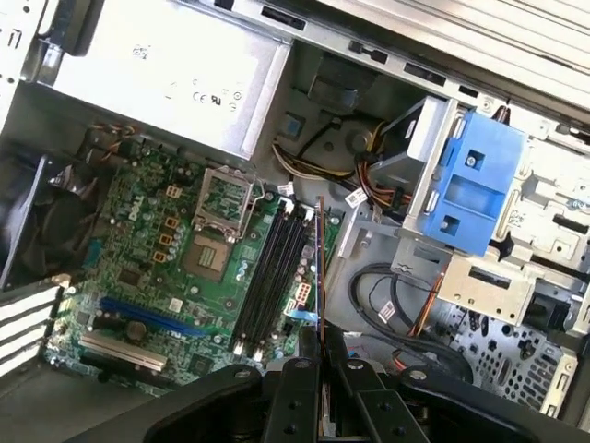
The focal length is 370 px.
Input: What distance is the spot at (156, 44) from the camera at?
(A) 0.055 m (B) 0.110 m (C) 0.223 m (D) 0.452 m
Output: C
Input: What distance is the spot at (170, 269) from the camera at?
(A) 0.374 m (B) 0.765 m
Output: A
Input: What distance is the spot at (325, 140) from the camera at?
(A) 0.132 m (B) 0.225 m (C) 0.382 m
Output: C
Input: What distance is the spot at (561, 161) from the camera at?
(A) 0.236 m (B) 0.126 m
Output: A
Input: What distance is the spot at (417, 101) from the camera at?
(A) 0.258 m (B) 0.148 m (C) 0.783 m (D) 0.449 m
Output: A
